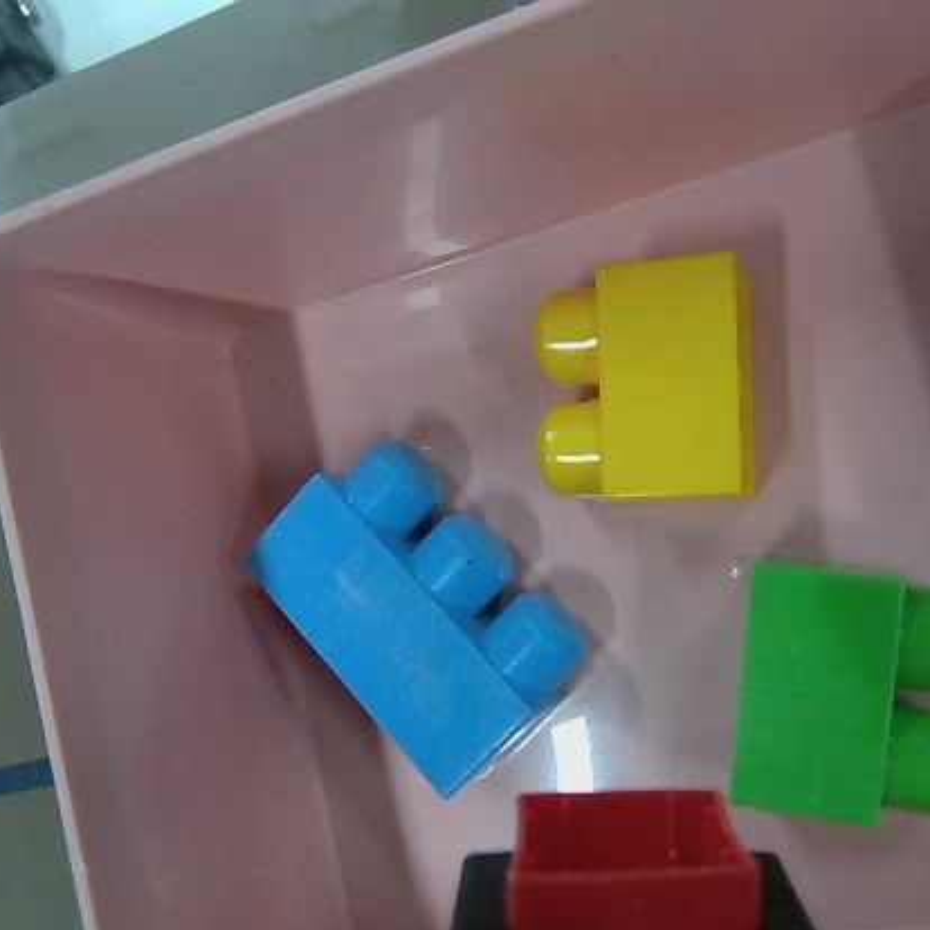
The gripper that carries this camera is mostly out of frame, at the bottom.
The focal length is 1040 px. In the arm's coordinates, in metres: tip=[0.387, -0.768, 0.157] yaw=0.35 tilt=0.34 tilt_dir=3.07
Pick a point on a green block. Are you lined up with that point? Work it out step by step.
Green block: pixel (841, 641)
Where the gripper would land: (622, 922)
Error right in the image ~ 0.030 m
Error up in the image ~ 0.036 m
Image right, in the arm's axes = (cos(yaw), sin(yaw)) = (cos(0.35), sin(0.35)) = (0.939, 0.343)
Image up, in the arm's axes = (-sin(yaw), cos(yaw)) = (-0.343, 0.939)
Move = error right * image right + error up * image up = 0.030 * (0.939, 0.343) + 0.036 * (-0.343, 0.939) = (0.016, 0.044) m
Goal = tip + move = (0.387, -0.768) + (0.016, 0.044) = (0.403, -0.724) m
Distance to move = sqrt(0.016**2 + 0.044**2) = 0.047 m
Lined up (within 0.02 m)? 0.047 >= 0.02, so no
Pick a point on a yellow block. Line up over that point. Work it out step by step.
Yellow block: pixel (661, 331)
Where the gripper would land: (622, 922)
Error right in the image ~ -0.013 m, ignoring height (the point only appears right of the landing spot because of the viewpoint)
Error up in the image ~ 0.118 m
Image right, in the arm's axes = (cos(yaw), sin(yaw)) = (cos(0.35), sin(0.35)) = (0.939, 0.343)
Image up, in the arm's axes = (-sin(yaw), cos(yaw)) = (-0.343, 0.939)
Move = error right * image right + error up * image up = -0.013 * (0.939, 0.343) + 0.118 * (-0.343, 0.939) = (-0.053, 0.106) m
Goal = tip + move = (0.387, -0.768) + (-0.053, 0.106) = (0.334, -0.662) m
Distance to move = sqrt((-0.053)**2 + 0.106**2) = 0.119 m
Lined up before moving (within 0.02 m)? 0.119 >= 0.02, so no
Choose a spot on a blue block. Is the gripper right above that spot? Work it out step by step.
Blue block: pixel (391, 596)
Where the gripper would land: (622, 922)
Error right in the image ~ -0.092 m
Error up in the image ~ 0.048 m
Image right, in the arm's axes = (cos(yaw), sin(yaw)) = (cos(0.35), sin(0.35)) = (0.939, 0.343)
Image up, in the arm's axes = (-sin(yaw), cos(yaw)) = (-0.343, 0.939)
Move = error right * image right + error up * image up = -0.092 * (0.939, 0.343) + 0.048 * (-0.343, 0.939) = (-0.103, 0.014) m
Goal = tip + move = (0.387, -0.768) + (-0.103, 0.014) = (0.284, -0.754) m
Distance to move = sqrt((-0.103)**2 + 0.014**2) = 0.104 m
Lined up (within 0.02 m)? 0.104 >= 0.02, so no
